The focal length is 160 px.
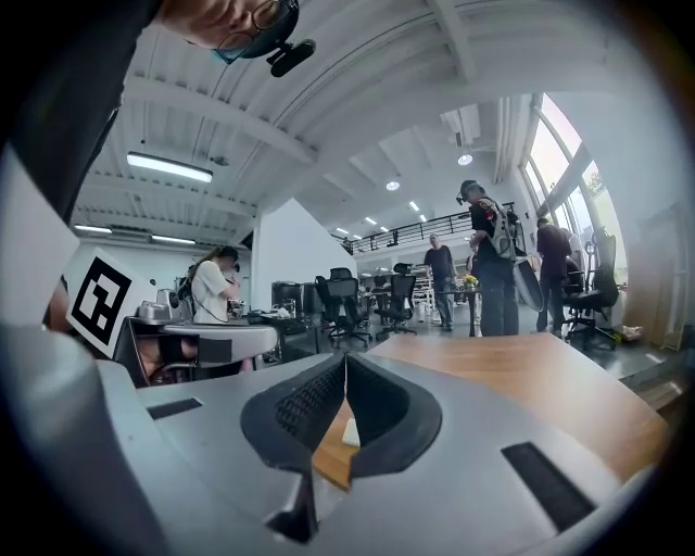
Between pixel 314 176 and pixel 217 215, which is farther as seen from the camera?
pixel 217 215

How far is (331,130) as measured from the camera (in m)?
1.51

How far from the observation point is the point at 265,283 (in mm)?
2741

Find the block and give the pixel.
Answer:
(351, 431)

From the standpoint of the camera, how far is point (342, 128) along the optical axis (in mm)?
1472

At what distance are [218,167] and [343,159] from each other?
1803 millimetres

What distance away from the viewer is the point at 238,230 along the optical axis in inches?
143.59

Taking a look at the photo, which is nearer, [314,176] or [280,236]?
[314,176]

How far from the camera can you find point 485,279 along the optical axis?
110.8 centimetres

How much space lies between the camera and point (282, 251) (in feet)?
10.61

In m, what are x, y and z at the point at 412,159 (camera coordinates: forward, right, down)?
(4.808, 2.243, -4.031)

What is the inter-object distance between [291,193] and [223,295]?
6.062ft

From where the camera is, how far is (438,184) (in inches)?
213.25

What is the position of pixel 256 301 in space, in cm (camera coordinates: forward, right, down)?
(258.9, -156.7, 46.5)

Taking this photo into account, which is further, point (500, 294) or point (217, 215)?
point (217, 215)

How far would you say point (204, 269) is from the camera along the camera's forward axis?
3.423 feet

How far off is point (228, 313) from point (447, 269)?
10.710 ft

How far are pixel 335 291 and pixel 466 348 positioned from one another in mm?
1797
